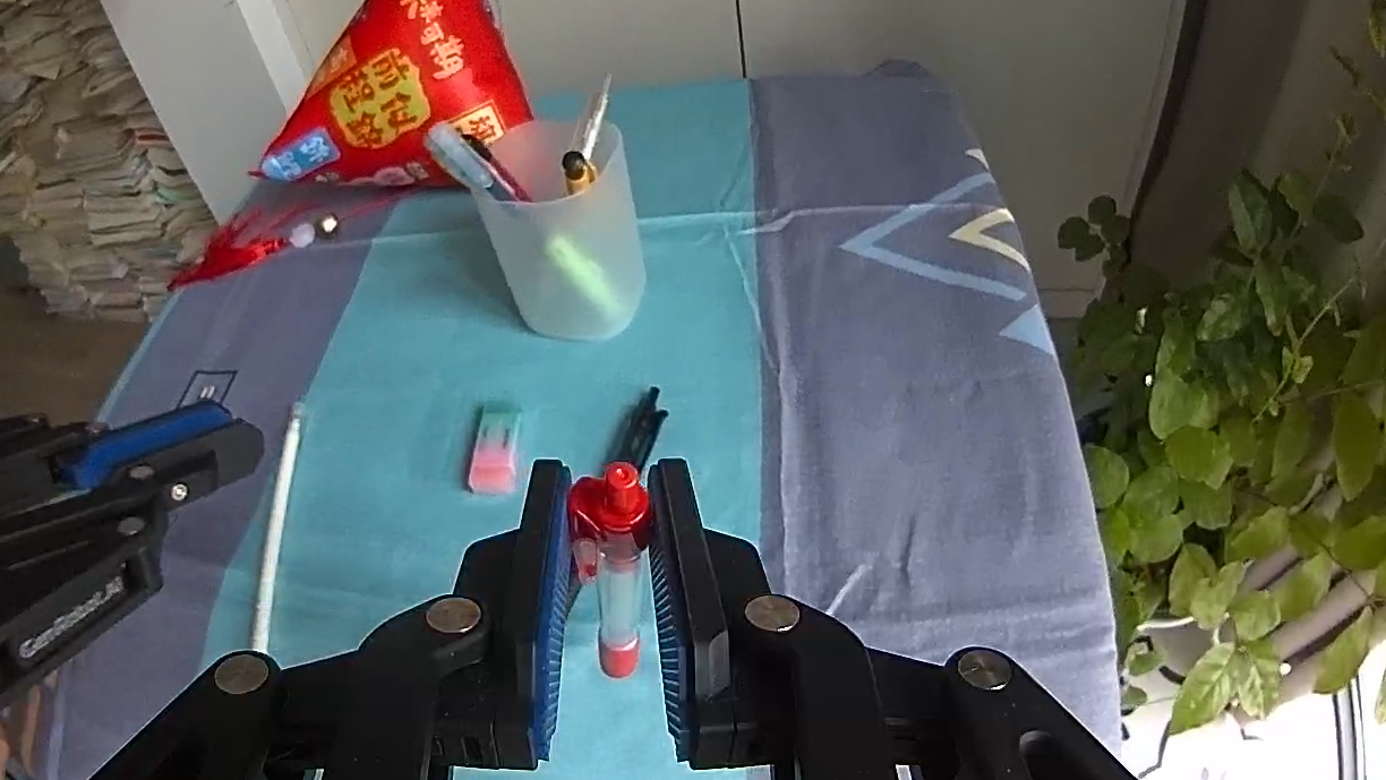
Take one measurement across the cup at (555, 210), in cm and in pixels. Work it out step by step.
Actual size: about 11.4 cm
Edges: (539, 120), (579, 340)
Size in pixels = sqrt((579 - 539)^2 + (340 - 120)^2) = 224 px
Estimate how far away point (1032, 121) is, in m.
0.703
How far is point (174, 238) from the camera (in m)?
1.124
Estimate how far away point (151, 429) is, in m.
0.184
